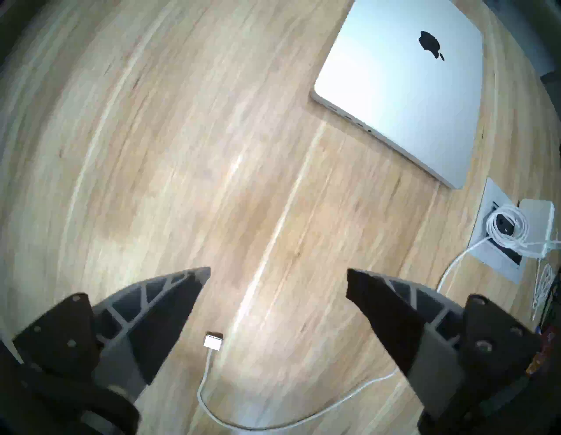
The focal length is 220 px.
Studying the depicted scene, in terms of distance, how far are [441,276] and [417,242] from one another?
0.072 meters

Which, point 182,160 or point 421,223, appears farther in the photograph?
point 421,223

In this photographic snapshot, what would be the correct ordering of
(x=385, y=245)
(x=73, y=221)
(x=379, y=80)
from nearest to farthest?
1. (x=73, y=221)
2. (x=379, y=80)
3. (x=385, y=245)

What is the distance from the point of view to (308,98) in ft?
0.683

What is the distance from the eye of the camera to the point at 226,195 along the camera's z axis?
20.1 cm

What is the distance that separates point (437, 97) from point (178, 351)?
1.341 feet

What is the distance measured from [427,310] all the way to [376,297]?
21mm

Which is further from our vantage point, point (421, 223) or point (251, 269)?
point (421, 223)

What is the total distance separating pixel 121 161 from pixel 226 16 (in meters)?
0.179

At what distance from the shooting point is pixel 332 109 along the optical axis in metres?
0.207

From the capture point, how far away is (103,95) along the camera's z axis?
0.566 ft

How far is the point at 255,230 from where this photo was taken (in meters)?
0.209

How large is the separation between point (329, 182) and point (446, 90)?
19.5 cm

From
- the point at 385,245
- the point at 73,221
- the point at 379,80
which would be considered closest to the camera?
the point at 73,221

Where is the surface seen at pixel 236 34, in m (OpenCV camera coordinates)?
(-0.041, -0.178, 0.190)

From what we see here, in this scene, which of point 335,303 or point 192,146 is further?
point 335,303

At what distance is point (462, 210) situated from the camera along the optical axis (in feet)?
0.847

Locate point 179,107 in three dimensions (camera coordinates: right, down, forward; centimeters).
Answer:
(-9.2, -9.8, 18.7)

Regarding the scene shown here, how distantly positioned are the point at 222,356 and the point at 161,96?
270 mm

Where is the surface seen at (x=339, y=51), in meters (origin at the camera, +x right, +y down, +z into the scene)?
(0.062, -0.161, 0.194)

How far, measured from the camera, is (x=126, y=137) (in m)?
0.181

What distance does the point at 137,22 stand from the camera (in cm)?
17.0

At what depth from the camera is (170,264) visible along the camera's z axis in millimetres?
197
